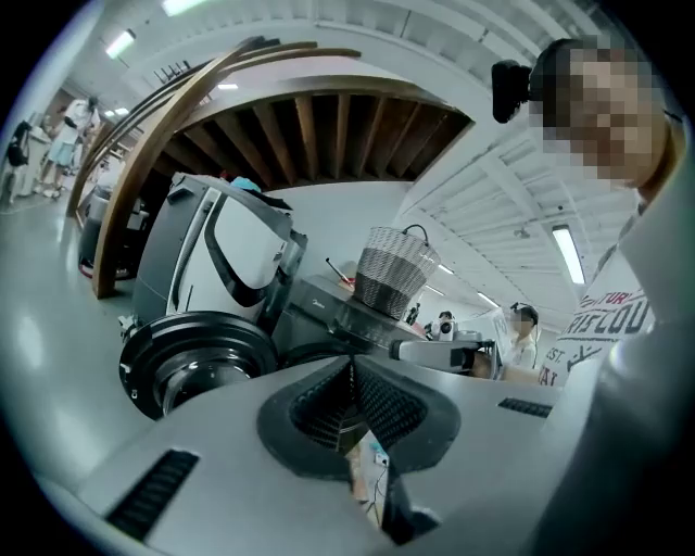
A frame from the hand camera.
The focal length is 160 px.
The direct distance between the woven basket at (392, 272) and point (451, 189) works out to 6.4 feet.
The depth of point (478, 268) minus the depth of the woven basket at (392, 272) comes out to 8.5 feet.
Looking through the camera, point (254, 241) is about 2.1 feet away.
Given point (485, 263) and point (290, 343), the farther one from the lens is point (485, 263).
